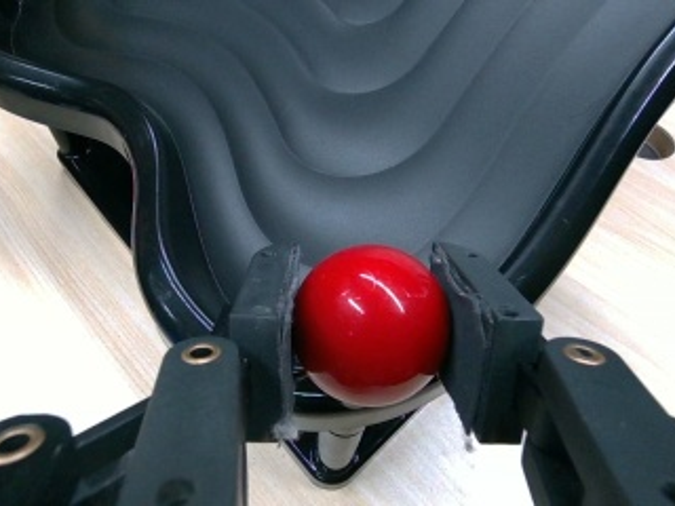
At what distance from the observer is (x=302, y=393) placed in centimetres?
10.8

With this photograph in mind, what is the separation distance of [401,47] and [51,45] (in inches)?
6.53

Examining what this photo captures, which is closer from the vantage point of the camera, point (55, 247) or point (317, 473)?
point (317, 473)

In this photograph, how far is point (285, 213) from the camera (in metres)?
0.17

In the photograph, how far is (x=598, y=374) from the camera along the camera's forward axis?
0.06m

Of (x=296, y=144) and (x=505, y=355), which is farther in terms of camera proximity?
(x=296, y=144)

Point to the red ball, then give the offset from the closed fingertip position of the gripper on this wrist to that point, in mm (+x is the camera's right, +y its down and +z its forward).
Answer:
(370, 321), offset (0, 6, -30)

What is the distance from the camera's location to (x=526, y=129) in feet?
0.47

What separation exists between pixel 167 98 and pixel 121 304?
0.385ft

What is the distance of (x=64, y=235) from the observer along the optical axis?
0.27m

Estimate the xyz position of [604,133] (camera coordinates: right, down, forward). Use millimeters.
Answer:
(64, -29, 111)

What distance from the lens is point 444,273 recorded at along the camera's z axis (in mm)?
93

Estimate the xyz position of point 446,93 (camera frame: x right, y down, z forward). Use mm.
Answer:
(39, -57, 166)

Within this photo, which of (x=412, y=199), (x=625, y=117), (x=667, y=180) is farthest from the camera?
(x=667, y=180)

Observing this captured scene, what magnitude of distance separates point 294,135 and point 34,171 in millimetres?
217

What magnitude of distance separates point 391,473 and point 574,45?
0.18 meters

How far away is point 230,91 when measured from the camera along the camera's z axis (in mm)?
191

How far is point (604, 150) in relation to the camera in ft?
0.36
